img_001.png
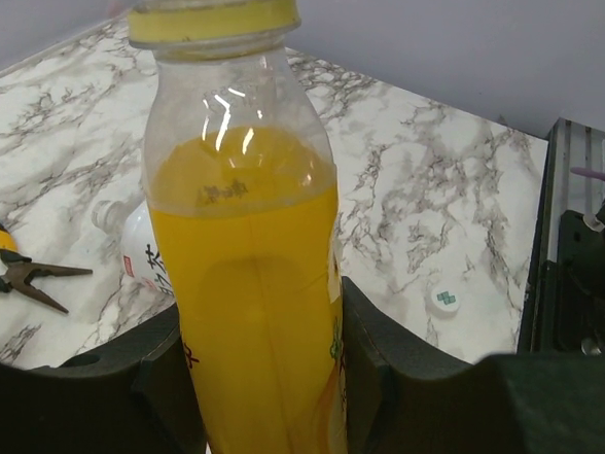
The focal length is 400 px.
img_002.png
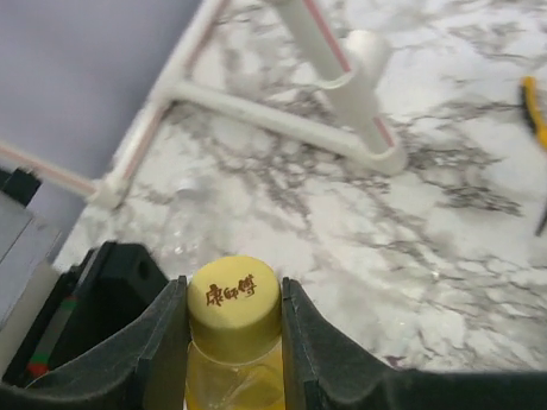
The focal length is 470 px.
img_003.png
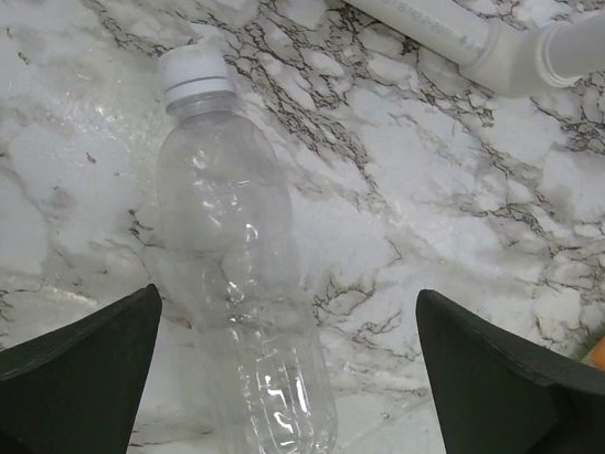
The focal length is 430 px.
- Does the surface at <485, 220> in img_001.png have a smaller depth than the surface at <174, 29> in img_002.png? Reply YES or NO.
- YES
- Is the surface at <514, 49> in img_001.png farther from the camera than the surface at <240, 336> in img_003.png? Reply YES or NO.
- YES
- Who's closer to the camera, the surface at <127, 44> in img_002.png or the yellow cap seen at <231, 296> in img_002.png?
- The yellow cap seen at <231, 296> in img_002.png
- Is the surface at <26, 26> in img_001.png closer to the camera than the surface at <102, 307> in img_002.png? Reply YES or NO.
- NO
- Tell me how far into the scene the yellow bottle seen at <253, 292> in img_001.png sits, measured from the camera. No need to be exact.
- 8 centimeters
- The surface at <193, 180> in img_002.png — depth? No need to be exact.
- 60 centimeters
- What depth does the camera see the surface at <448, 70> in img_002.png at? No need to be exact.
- 49 centimeters
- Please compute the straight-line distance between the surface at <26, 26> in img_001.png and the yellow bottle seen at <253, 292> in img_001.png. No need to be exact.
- 71 centimeters
